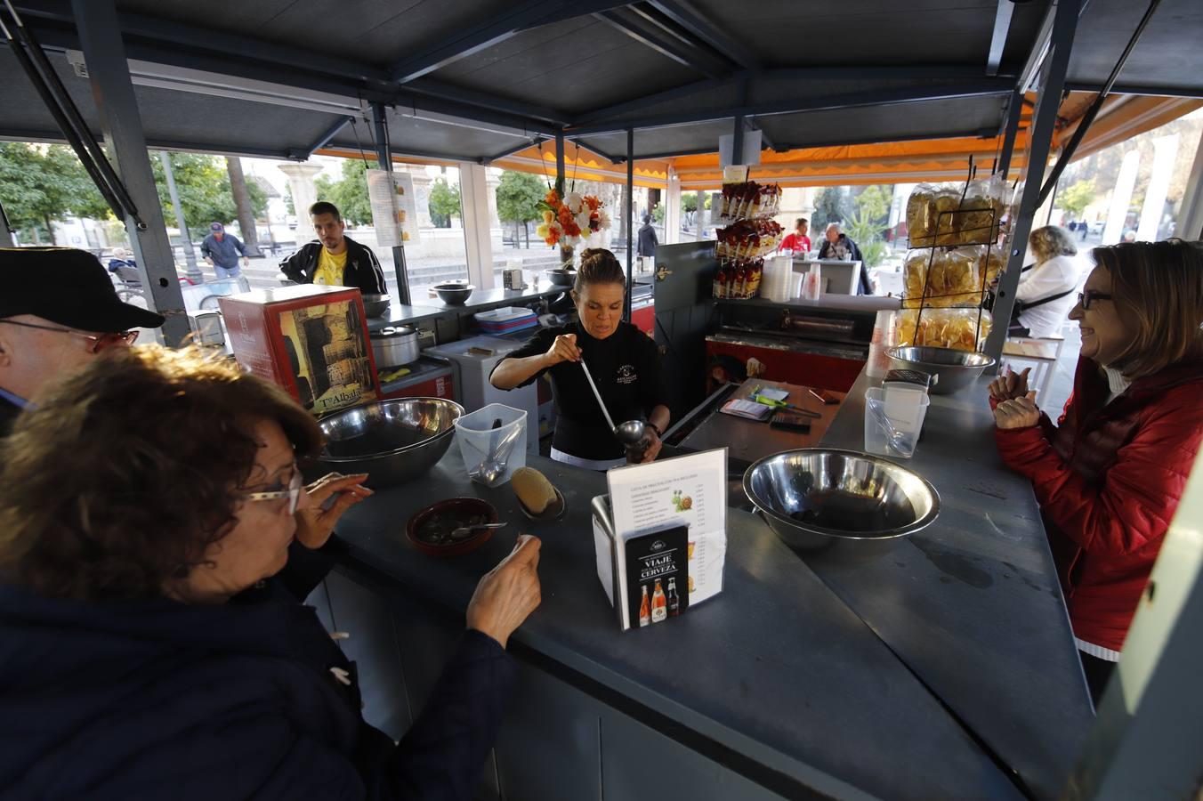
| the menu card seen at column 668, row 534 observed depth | 95.1 centimetres |
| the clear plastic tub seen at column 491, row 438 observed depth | 140.3 centimetres |
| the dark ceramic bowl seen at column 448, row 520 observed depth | 128.4 centimetres |
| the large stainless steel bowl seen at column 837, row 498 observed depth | 127.8 centimetres |
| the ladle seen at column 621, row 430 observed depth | 144.8 centimetres |
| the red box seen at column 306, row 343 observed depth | 170.7 centimetres |
